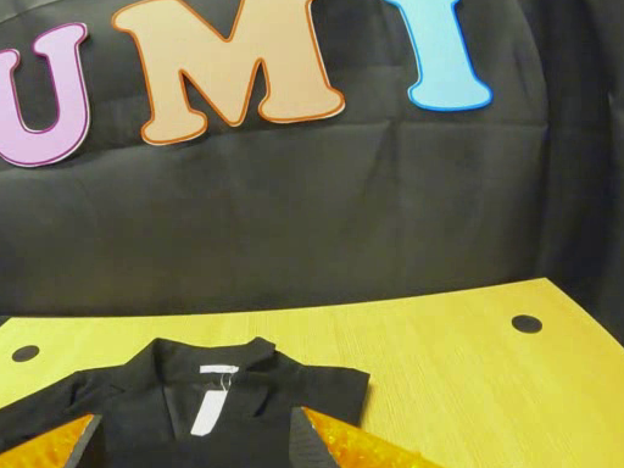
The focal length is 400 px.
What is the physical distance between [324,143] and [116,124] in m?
0.368

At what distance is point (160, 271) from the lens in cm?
71.9

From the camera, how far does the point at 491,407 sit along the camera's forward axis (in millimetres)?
417

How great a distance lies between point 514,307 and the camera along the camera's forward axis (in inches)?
25.88

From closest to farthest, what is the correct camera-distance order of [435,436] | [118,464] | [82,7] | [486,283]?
[118,464] < [435,436] < [82,7] < [486,283]

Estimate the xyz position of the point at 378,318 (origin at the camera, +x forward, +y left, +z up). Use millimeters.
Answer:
(666, -118, -155)

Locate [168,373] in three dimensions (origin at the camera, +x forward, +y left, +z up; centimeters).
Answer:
(51.4, 19.7, -22.5)

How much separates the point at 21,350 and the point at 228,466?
50.6 centimetres

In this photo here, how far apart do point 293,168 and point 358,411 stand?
454mm

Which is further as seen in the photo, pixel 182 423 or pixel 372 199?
pixel 372 199

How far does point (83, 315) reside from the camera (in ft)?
2.394

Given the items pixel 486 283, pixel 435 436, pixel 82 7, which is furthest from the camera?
pixel 486 283

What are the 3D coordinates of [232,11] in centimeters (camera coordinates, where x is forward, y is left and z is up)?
(60.1, 9.9, 44.6)

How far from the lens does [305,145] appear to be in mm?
685

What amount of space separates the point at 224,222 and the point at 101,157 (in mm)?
265

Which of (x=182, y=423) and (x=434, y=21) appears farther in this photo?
(x=434, y=21)

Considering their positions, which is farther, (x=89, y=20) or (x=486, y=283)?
(x=486, y=283)

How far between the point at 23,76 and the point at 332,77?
0.574 m

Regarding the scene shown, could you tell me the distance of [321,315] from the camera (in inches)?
27.14

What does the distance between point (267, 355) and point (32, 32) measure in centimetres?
78.7

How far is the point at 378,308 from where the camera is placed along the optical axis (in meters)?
0.702

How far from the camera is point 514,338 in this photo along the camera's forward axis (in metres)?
0.561

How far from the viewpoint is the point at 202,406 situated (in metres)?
0.444
